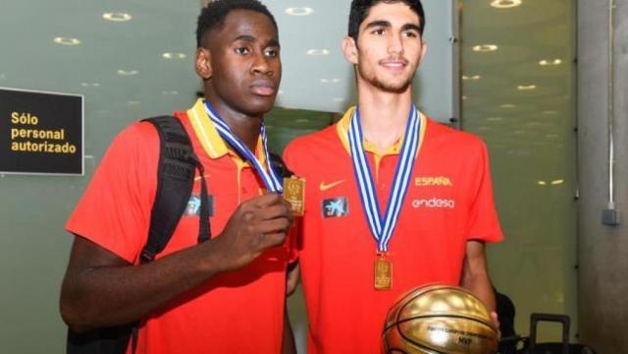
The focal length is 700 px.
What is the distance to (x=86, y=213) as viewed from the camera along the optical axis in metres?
2.08

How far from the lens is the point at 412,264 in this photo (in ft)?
9.58

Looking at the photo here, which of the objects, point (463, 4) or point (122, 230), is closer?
point (122, 230)

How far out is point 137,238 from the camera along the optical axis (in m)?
2.11

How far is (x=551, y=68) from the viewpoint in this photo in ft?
22.8

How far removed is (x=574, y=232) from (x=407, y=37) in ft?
15.3

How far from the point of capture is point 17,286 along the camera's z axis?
160 inches

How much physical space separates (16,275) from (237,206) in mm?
2519

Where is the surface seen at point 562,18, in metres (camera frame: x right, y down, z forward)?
(2.46, -1.56, 6.87)

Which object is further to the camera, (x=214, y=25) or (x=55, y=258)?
(x=55, y=258)

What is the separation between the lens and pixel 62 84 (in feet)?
13.9

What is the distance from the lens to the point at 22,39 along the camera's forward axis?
409 cm

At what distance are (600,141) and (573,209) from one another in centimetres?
87

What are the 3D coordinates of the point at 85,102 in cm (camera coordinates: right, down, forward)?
(-142, -46, 433)

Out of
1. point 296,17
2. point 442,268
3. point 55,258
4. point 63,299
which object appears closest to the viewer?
point 63,299

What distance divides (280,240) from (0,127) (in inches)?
103

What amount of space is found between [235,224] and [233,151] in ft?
1.47

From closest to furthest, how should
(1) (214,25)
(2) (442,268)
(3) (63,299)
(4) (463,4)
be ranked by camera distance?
1. (3) (63,299)
2. (1) (214,25)
3. (2) (442,268)
4. (4) (463,4)

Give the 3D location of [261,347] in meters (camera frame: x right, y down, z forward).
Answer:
(-0.18, 0.57, 2.35)

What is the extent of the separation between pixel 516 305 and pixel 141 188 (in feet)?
18.3

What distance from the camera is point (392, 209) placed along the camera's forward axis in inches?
115

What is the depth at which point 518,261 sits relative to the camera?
6.94m

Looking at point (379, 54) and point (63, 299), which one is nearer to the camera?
point (63, 299)
